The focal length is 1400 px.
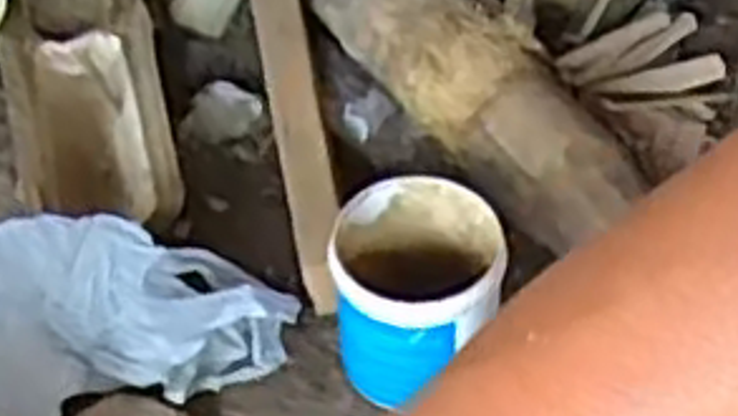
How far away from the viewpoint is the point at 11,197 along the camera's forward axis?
97.7 centimetres

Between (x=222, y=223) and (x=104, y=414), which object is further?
(x=222, y=223)

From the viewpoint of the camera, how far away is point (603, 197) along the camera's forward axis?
84.2cm

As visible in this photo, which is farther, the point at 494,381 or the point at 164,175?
the point at 164,175

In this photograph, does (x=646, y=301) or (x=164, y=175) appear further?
(x=164, y=175)

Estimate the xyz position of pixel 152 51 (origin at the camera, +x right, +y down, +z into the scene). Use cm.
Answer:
(-15.1, -11.0, 100.5)

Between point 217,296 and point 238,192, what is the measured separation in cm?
16.2

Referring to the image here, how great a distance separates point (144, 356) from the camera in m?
0.819

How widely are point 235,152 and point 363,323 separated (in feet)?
0.804

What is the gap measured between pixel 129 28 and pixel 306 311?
0.268m

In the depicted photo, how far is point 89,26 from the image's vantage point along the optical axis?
1036mm

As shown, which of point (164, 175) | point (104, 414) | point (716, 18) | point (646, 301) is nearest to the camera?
point (646, 301)

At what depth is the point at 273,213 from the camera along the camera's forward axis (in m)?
0.953

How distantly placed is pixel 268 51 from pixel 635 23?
26.5 cm

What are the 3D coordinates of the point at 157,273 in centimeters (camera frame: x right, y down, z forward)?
(-11.9, 3.7, 80.8)

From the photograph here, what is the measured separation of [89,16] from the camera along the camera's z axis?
3.457 feet

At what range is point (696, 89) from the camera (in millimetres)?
982

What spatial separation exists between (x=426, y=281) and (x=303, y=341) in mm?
92

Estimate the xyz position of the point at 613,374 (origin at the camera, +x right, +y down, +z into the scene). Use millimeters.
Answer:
(47, 32, 266)

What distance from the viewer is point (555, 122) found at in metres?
0.866

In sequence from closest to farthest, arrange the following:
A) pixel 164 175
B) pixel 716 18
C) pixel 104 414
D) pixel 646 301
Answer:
pixel 646 301, pixel 104 414, pixel 164 175, pixel 716 18

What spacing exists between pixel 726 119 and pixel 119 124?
1.394 ft

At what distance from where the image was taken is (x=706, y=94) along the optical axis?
98.4cm
